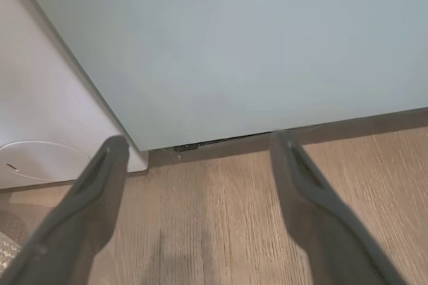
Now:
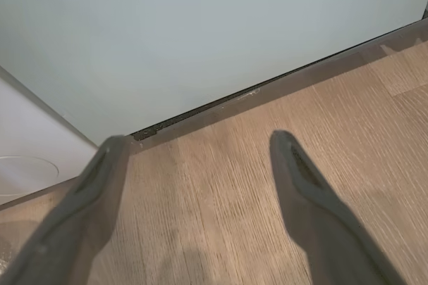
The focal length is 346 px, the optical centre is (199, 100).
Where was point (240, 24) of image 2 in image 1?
[327, 61]
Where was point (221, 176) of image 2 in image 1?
[257, 210]
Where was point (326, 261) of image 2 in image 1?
on the gripper
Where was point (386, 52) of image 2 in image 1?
out of view
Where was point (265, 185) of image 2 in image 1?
hidden
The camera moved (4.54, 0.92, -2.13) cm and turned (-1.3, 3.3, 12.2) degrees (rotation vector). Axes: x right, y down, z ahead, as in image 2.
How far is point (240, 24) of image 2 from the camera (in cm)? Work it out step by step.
Match in image 1: (327, 61)
Lens distortion: small
Corrected for the turn = (327, 61) rotated by (1.3, -3.3, -12.2) degrees = (294, 30)
Parallax in x = 294 - 240 = 54 px
Pixels from centre = 294 - 199 = 95 px
Depth = (focal length * move right - pixels from centre * move ahead) / parallax = (346 * 4.54 - 95 * (-2.13)) / 54 = (1570.84 - (-202.35)) / 54 = 1773.19 / 54 = 32.8 cm
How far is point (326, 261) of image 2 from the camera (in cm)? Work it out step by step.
Match in image 1: it moves with the camera, so can't triangulate
Depth by eye ≈ 7.0 cm
